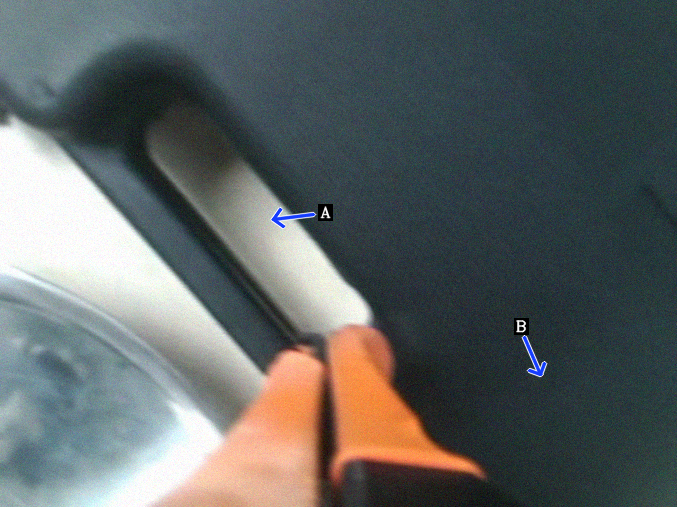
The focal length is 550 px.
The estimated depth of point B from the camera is 16.4 cm.
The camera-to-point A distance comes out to 19.9 cm.
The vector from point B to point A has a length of 10.0 cm.
